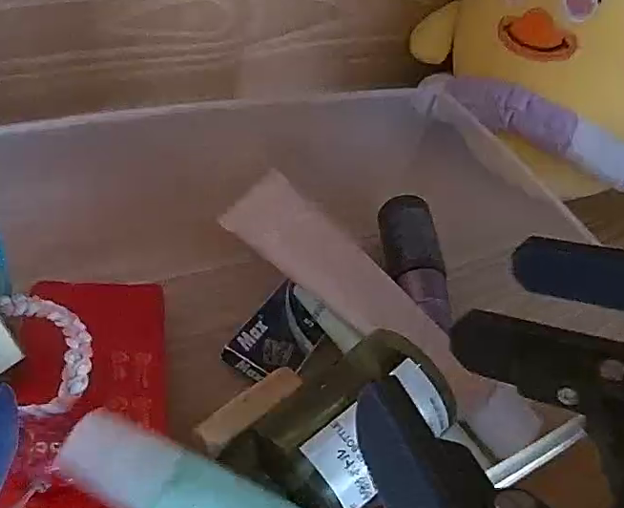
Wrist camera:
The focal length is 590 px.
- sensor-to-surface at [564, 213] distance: 0.217 m
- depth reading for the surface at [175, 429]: 0.192 m
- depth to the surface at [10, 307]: 0.176 m
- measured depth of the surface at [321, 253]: 0.222 m
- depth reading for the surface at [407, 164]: 0.284 m
